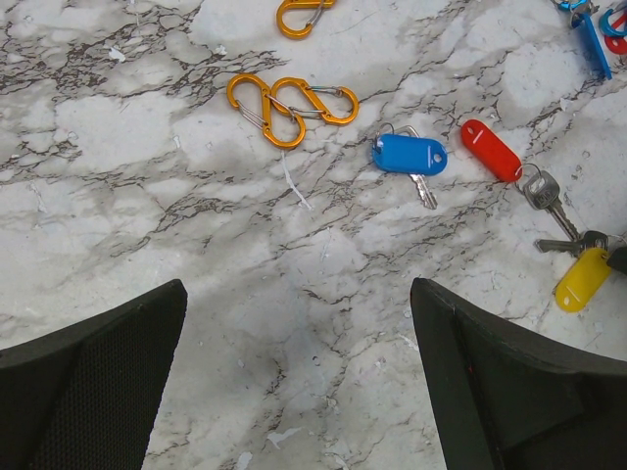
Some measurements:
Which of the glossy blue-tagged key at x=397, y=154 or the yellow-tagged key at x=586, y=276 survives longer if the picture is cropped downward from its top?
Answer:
The yellow-tagged key.
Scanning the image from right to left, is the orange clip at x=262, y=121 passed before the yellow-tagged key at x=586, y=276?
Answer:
No.
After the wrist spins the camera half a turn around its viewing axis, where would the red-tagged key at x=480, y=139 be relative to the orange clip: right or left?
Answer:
Left.
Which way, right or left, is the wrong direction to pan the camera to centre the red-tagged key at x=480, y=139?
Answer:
Left.
